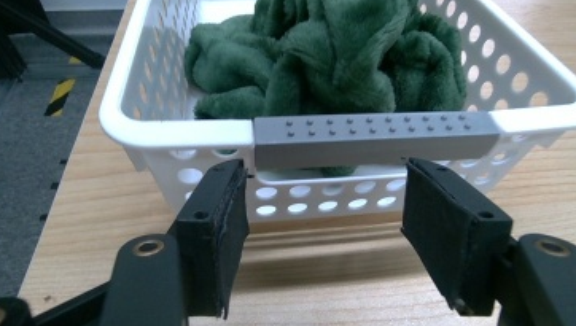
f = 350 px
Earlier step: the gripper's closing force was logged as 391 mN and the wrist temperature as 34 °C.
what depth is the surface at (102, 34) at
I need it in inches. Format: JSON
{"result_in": 52.1}
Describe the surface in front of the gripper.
It is a light wooden tabletop with visible grain.
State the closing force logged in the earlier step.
The logged closing force was 391 mN.
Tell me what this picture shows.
A robot gripper with two black fingers faces a white perforated plastic basket that has a grey panel on its rim and soft dark green fabric inside.
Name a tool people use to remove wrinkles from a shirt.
A clothes iron
